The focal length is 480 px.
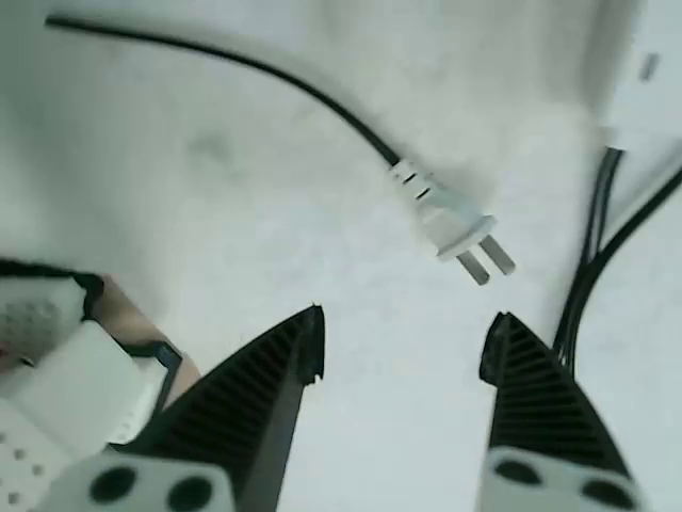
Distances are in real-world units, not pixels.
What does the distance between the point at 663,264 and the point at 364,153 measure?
0.116 m

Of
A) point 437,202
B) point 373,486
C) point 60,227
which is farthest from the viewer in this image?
point 373,486

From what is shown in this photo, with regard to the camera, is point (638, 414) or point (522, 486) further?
point (638, 414)

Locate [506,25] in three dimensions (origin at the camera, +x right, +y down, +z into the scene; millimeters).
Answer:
(46, -69, 145)

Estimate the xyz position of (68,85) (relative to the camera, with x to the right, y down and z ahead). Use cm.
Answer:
(-10.0, -6.0, 17.1)

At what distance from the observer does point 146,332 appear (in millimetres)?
228

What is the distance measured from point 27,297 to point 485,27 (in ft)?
0.684

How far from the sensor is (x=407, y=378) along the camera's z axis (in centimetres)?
22.1

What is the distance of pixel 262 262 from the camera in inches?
7.84

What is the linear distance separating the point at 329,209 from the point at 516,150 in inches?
2.73

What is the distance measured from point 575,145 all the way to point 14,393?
21.7 cm

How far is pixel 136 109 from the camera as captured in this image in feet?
0.565

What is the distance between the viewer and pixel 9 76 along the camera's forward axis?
0.563 feet

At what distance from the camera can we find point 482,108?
15.7cm

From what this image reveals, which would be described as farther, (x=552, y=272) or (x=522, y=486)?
(x=552, y=272)

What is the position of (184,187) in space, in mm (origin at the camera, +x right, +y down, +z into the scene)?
(-65, -27, 186)

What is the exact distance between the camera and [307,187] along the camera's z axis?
17.9 cm

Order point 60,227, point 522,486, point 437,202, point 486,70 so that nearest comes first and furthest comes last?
point 522,486
point 486,70
point 437,202
point 60,227

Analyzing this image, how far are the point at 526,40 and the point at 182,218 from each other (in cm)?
13.9

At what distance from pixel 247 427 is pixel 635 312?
164 mm

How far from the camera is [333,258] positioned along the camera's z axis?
0.635ft

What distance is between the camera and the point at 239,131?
17.2cm

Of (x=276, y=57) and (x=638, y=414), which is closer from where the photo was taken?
(x=276, y=57)
